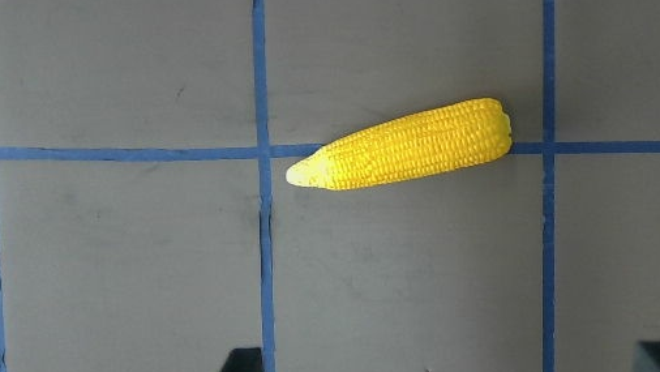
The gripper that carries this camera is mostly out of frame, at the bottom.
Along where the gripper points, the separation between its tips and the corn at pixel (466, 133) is 305 mm.
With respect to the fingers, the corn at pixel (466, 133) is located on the right.
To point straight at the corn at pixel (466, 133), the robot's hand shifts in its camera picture up.
